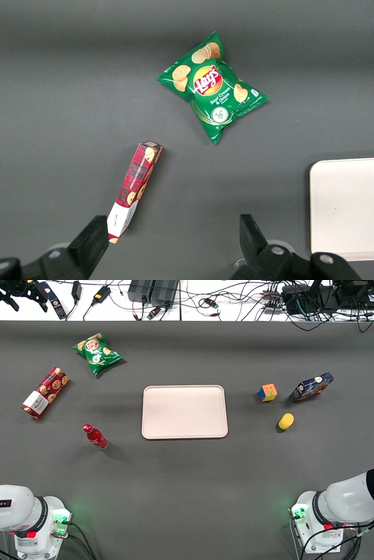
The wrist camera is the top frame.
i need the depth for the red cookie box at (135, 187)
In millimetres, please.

495 millimetres

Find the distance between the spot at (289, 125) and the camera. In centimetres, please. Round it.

57 centimetres

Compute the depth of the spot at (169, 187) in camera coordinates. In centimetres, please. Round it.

58 centimetres

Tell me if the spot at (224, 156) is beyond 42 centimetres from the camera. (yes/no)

Yes

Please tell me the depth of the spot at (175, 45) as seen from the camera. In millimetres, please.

561 millimetres

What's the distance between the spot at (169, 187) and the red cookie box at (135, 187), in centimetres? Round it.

11 centimetres

